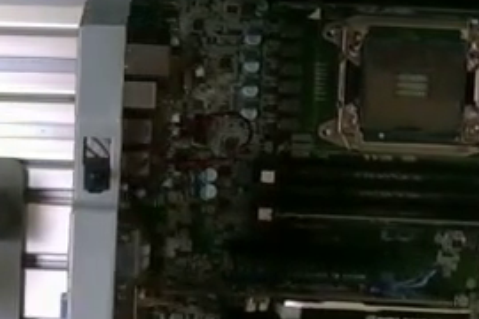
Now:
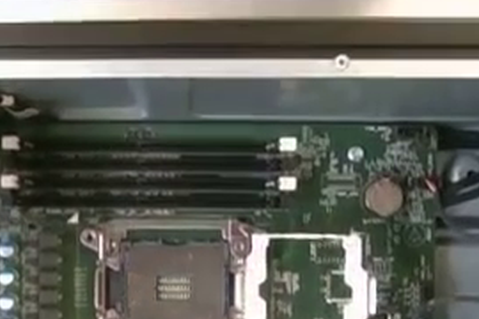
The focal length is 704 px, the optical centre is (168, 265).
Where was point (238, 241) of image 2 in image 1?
[477, 41]
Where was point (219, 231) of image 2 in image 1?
[457, 31]
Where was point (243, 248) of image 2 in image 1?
out of view
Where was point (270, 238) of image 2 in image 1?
out of view
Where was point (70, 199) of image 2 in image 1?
out of view
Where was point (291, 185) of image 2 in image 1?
out of view
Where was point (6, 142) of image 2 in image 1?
out of view
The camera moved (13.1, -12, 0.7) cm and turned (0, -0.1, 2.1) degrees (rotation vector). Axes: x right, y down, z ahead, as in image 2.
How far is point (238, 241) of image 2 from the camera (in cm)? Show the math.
Match in image 1: (477, 41)
Lens distortion: small
Corrected for the turn = (477, 41) rotated by (0, 0.1, -2.1) degrees = (470, 30)
Disparity in x = 470 - 238 = 232 px
Pixels from centre = 470 - 168 = 302 px
Depth = (focal length · move right - pixels from centre · move ahead) / disparity = (704 · 13.1 - 302 · 0.7) / 232 = (9222.4 - 211.4) / 232 = 9011 / 232 = 38.8 cm
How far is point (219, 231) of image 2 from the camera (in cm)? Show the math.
Match in image 1: (457, 31)
Lens distortion: small
Corrected for the turn = (457, 31) rotated by (0, 0.1, -2.1) degrees = (450, 20)
Disparity in x = 450 - 219 = 231 px
Pixels from centre = 450 - 168 = 282 px
Depth = (focal length · move right - pixels from centre · move ahead) / disparity = (704 · 13.1 - 282 · 0.7) / 231 = (9222.4 - 197.4) / 231 = 9025 / 231 = 39.1 cm
